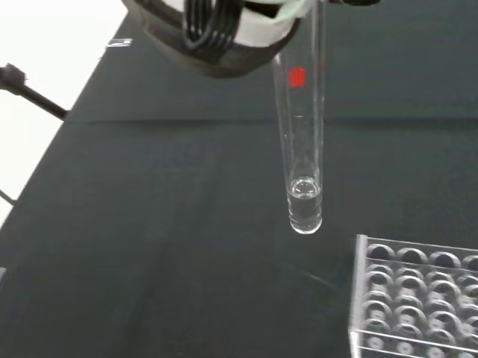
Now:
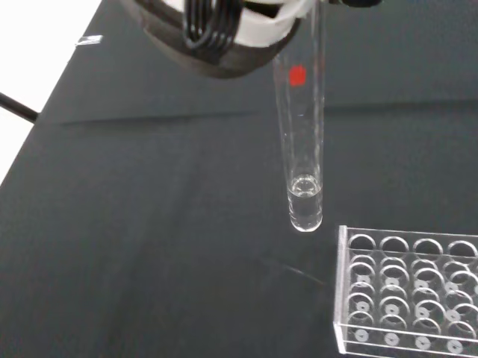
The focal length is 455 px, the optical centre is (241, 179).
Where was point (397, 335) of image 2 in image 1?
[411, 344]
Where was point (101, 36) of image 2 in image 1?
[130, 40]
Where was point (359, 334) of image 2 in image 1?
[373, 341]
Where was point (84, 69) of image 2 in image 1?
[113, 71]
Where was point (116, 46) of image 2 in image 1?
[145, 49]
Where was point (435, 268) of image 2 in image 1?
[451, 281]
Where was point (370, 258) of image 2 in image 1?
[387, 268]
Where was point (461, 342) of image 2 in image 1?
[472, 354]
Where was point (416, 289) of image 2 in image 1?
[431, 300]
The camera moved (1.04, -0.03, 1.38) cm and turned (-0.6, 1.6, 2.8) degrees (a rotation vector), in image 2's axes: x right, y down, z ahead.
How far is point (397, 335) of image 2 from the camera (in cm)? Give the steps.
Same point in image 1: (411, 344)
Lens distortion: small
With the camera's turn undone = (411, 344) rotated by (0.6, -1.6, -2.8) degrees = (404, 329)
Disparity in x = 404 - 397 = 7 px, too small to triangulate
Estimated depth ≈ 38.2 cm
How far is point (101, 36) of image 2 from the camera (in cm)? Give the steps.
Same point in image 1: (130, 40)
Lens distortion: small
With the camera's turn undone = (130, 40) rotated by (0.6, -1.6, -2.8) degrees = (109, 40)
Disparity in x = 109 - 101 = 8 px, too small to triangulate
Estimated depth ≈ 75.9 cm
